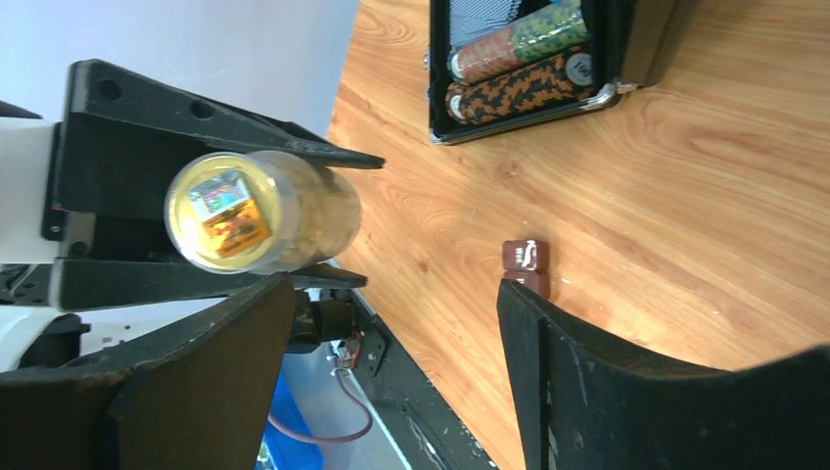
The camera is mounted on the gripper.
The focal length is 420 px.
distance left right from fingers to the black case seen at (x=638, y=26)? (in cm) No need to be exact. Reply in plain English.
The sideways correction needed to align the end effector with the black case seen at (x=638, y=26) is 16 cm to the right.
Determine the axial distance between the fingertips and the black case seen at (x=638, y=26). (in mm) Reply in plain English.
In the pointing direction, the distance still to close between the jaws and the black case seen at (x=638, y=26) is 210 mm.
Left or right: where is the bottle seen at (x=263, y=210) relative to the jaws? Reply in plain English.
Relative to the end effector, the bottle seen at (x=263, y=210) falls on the left.
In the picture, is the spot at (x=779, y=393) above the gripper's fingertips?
No.
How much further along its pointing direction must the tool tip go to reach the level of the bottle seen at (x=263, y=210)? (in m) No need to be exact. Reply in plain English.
The forward offset of the bottle seen at (x=263, y=210) from the gripper's fingertips along the tool axis is 0.01 m.
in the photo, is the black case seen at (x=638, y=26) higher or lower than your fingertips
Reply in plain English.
The black case seen at (x=638, y=26) is higher in the photo.
